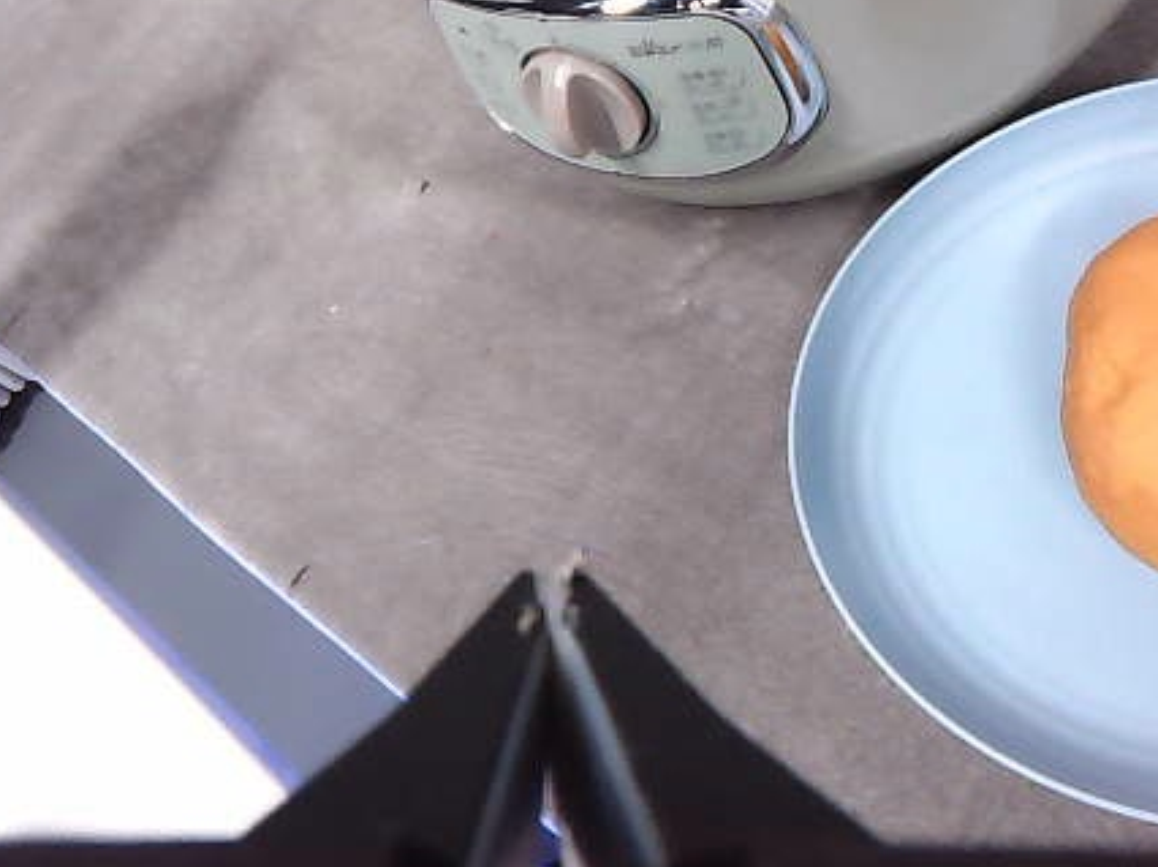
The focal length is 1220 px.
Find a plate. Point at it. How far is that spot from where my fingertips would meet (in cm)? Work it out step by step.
Where the fingertips would meet: pixel (550, 602), depth: about 13.4 cm
Plate: pixel (1156, 697), depth: about 29.2 cm
Forward = object depth - fingertip depth = 29.2 - 13.4 = 15.8 cm
Right of the fingertips: about 14.4 cm
Down from the fingertips: about 5.3 cm
Total distance = sqrt(forward^2 + right^2 + down^2) = sqrt(15.8^2 + 14.4^2 + 5.3^2) = 22.0 cm
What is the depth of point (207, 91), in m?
0.560
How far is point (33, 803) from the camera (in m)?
0.420
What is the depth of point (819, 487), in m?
0.340
